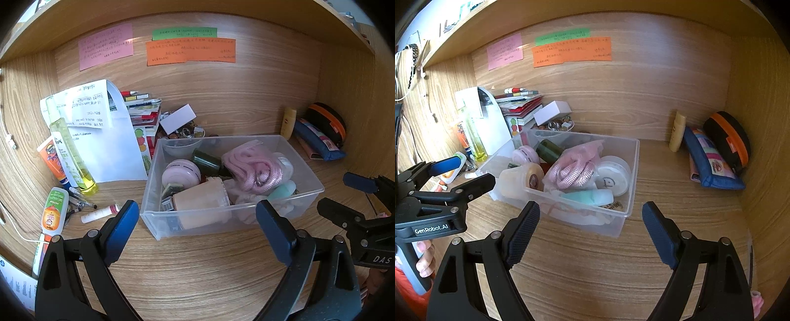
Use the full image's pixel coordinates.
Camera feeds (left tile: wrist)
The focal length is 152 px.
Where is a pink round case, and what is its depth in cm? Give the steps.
Location: (182, 171)
Edge pixels: (163, 171), (201, 175)
Span in the image = sqrt((201 - 163)**2 + (175 - 171)**2) = 38 px
Actual span ~ 5.7 cm
Distance from the camera = focal length * actual span / span in the image = 152 * 5.7 / 38 = 22.8 cm
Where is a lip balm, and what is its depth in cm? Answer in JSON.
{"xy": [98, 213], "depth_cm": 21.5}
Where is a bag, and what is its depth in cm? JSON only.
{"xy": [254, 170], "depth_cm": 20.6}
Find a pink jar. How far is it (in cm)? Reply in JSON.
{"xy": [201, 201], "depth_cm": 18.3}
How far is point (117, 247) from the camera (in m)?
0.07
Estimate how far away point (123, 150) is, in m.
0.25
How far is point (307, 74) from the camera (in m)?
0.32
